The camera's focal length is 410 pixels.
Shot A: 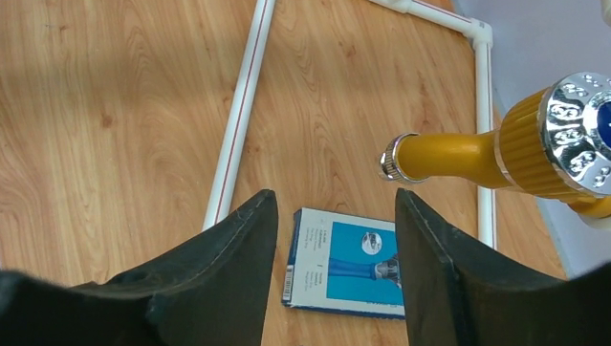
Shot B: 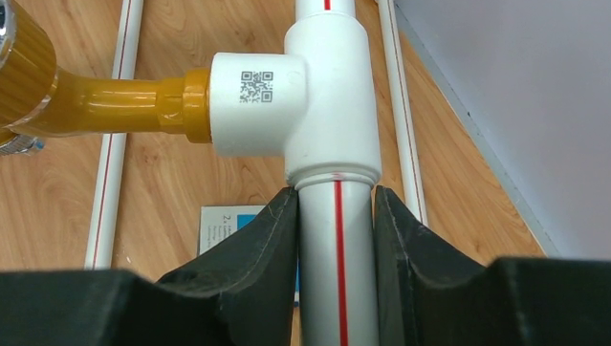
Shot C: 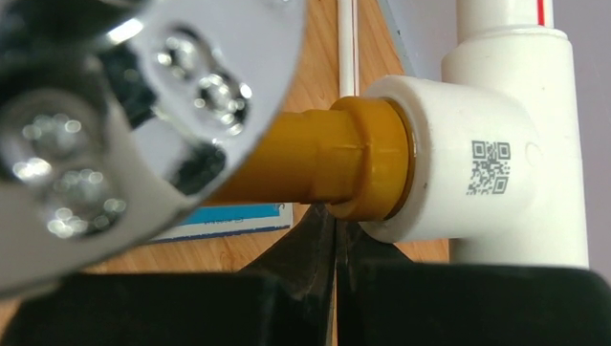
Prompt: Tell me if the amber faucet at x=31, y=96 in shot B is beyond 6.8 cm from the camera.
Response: yes

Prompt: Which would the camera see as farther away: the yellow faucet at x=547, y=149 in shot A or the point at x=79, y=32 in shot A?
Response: Farther: the point at x=79, y=32 in shot A

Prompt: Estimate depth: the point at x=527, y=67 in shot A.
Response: Roughly 64.4 cm from the viewpoint.

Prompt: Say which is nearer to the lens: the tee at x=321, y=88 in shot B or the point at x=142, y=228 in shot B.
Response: The tee at x=321, y=88 in shot B is nearer.

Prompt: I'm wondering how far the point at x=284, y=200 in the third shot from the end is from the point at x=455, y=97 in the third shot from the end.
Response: Around 34.4 cm.

